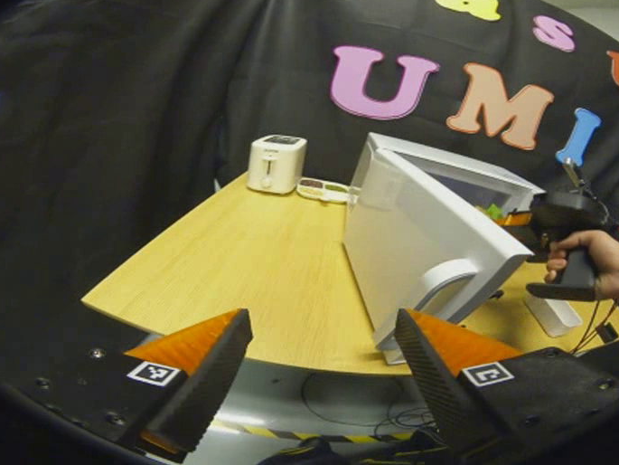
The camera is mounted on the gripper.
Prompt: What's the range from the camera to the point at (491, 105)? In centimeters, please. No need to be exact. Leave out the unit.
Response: 69

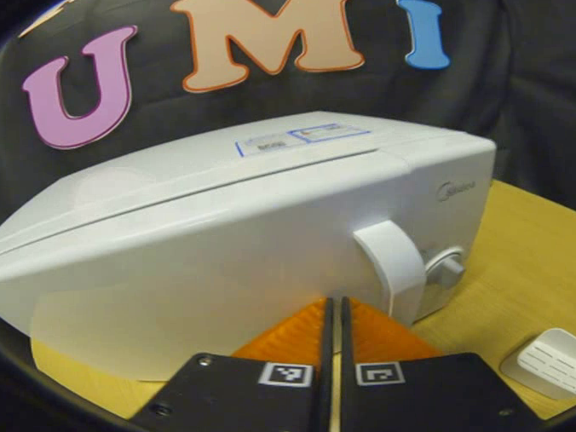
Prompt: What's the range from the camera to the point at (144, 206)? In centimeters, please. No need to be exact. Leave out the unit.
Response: 12

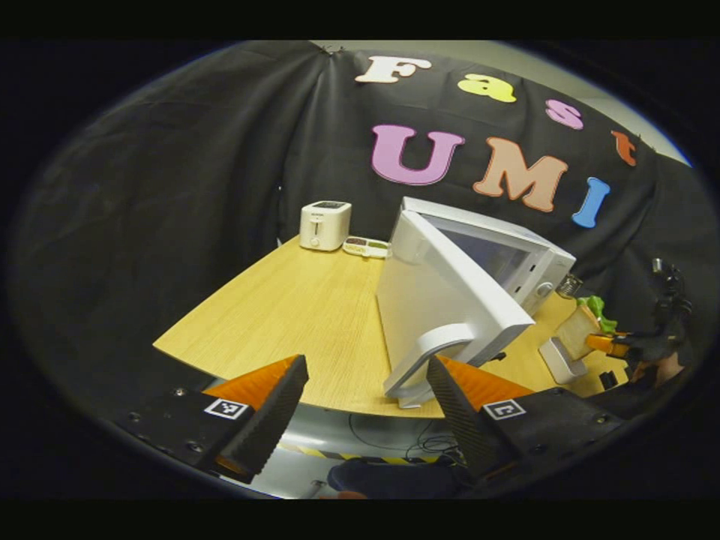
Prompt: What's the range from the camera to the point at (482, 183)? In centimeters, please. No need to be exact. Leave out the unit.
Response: 71

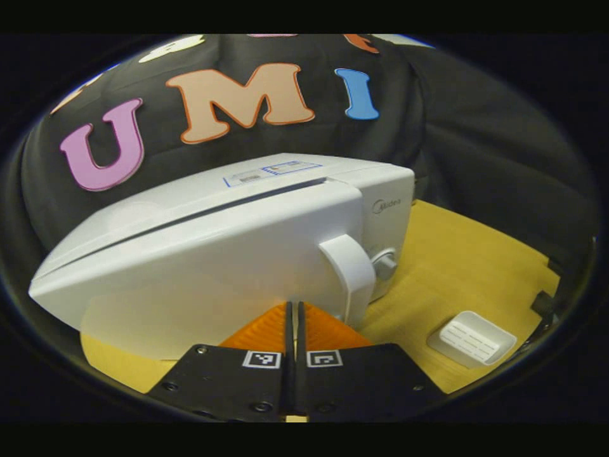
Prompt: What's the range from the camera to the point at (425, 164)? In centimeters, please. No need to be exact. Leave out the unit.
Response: 65

